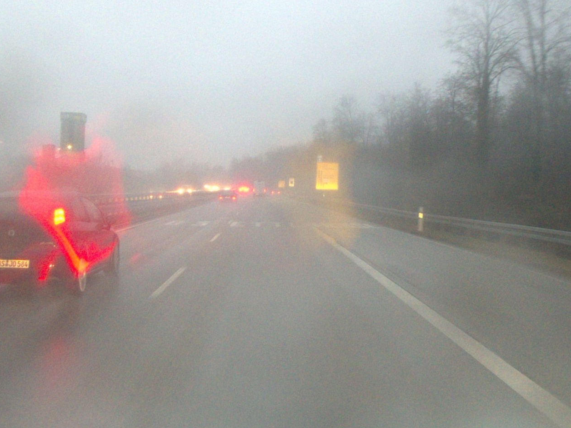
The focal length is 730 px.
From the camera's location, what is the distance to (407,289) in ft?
37.7

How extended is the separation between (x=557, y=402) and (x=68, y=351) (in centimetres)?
429

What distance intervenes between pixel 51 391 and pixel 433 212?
25.5m

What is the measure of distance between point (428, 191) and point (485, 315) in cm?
2103

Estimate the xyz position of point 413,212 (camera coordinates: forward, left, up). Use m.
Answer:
(29.99, -5.21, 0.06)

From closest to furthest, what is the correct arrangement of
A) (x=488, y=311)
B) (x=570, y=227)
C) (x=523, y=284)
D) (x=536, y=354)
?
1. (x=536, y=354)
2. (x=488, y=311)
3. (x=523, y=284)
4. (x=570, y=227)

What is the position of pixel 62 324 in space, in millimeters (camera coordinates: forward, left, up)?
(8555, 2590, -1222)

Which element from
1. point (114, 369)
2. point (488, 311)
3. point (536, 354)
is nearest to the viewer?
point (114, 369)

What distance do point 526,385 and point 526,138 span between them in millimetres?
45056

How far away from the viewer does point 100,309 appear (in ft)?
30.8

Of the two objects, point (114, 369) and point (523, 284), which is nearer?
point (114, 369)

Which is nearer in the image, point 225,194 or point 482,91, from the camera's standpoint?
point 482,91

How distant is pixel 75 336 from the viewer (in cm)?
765

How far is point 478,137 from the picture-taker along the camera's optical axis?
204ft

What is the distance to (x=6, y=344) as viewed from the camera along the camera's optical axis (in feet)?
24.4

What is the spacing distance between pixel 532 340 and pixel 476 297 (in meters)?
3.29

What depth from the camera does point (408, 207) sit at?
98.6 feet

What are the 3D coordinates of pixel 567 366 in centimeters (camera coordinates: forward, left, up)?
(672, -256, -132)

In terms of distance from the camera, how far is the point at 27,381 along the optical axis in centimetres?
585

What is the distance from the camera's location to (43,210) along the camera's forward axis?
8757 millimetres

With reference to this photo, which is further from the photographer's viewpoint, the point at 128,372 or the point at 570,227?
the point at 570,227

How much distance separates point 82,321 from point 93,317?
0.44ft

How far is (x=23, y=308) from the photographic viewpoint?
835 centimetres
